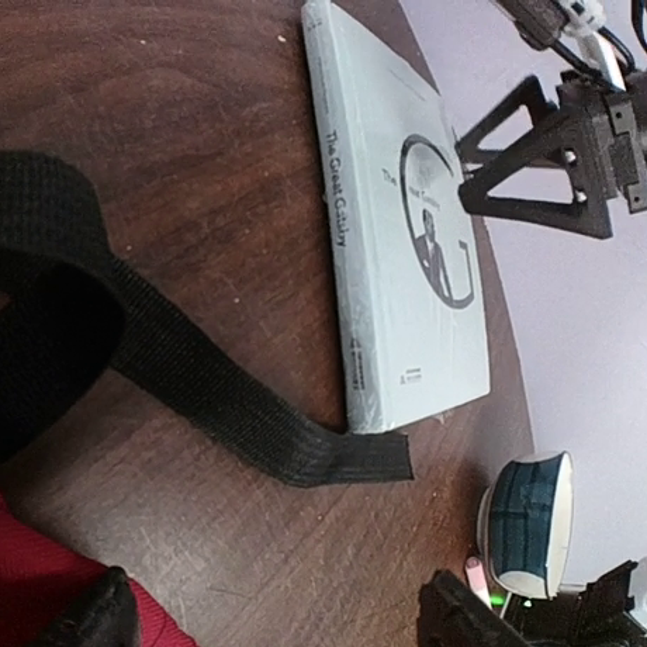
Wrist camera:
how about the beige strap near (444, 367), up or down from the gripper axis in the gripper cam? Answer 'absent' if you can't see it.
absent

Locate a black strap with one point. Answer 'absent' if you can't see it.
(165, 352)

